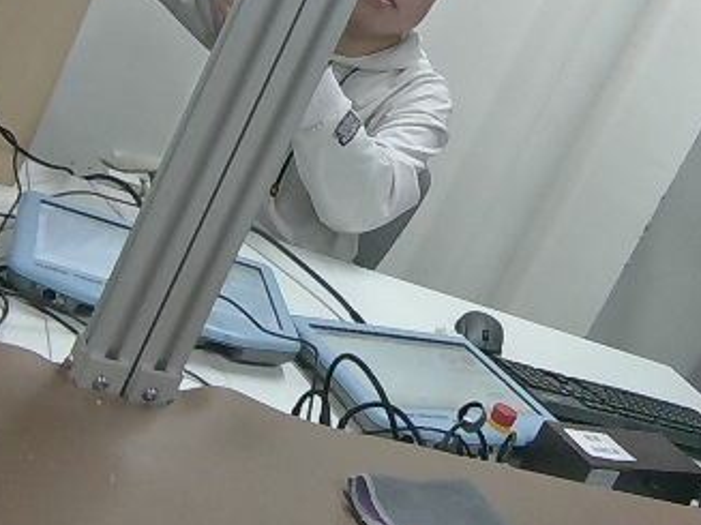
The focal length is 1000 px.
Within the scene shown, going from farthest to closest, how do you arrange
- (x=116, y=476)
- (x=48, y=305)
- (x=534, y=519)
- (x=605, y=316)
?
(x=605, y=316)
(x=48, y=305)
(x=534, y=519)
(x=116, y=476)

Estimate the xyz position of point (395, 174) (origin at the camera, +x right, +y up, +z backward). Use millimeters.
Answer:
(69, 134, -1513)

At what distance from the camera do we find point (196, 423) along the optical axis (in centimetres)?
67.4

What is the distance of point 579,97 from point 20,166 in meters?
1.81

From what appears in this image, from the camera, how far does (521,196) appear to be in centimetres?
274.8

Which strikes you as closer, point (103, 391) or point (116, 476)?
point (116, 476)

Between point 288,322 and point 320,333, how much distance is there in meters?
0.05

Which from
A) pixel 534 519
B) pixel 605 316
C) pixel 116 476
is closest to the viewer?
pixel 116 476

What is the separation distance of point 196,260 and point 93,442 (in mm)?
122

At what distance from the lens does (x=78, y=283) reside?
3.175 feet

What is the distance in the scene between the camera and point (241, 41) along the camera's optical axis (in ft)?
1.92

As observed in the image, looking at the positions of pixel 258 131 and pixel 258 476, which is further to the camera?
pixel 258 476

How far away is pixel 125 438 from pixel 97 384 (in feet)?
0.15

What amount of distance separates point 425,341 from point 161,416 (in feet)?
2.09

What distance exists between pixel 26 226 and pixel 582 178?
6.127ft

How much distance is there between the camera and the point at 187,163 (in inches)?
23.88

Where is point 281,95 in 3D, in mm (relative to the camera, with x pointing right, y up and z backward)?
(-41, 101, -603)

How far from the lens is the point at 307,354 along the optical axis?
3.568 ft

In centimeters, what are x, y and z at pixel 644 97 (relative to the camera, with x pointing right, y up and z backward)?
(76.2, 42.7, -251.8)

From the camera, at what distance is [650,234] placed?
2.45 metres

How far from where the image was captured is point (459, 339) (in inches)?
51.70

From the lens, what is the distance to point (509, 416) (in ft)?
3.56
